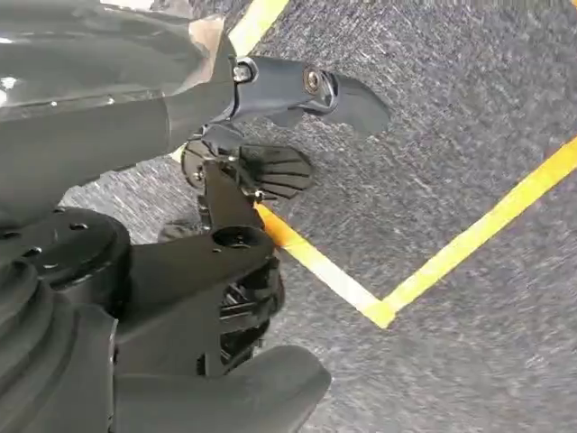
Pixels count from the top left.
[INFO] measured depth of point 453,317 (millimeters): 640
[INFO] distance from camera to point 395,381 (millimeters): 703
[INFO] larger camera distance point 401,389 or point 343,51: point 401,389
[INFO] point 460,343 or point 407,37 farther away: point 460,343
